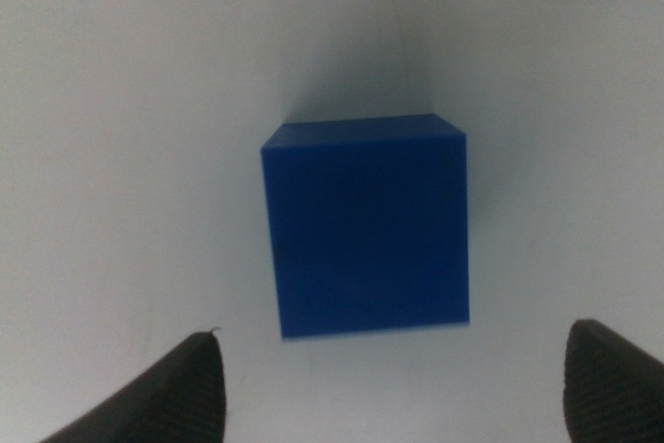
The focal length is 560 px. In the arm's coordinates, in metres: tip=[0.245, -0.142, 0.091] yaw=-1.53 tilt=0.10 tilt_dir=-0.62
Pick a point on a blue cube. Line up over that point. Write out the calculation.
Blue cube: pixel (366, 176)
Where the gripper would land: (389, 312)
Offset right in the image ≈ -0.004 m
Offset up in the image ≈ 0.035 m
Image right, in the arm's axes = (cos(yaw), sin(yaw)) = (cos(-1.53), sin(-1.53)) = (0.041, -0.999)
Image up, in the arm's axes = (-sin(yaw), cos(yaw)) = (0.999, 0.041)
Move = offset right * image right + offset up * image up = -0.004 * (0.041, -0.999) + 0.035 * (0.999, 0.041) = (0.035, 0.005) m
New position = tip + move = (0.245, -0.142) + (0.035, 0.005) = (0.280, -0.137) m
Length of the move = sqrt(0.035^2 + 0.005^2) = 0.035 m
Lined up before moving (within 0.02 m)? 0.035 >= 0.02, so no
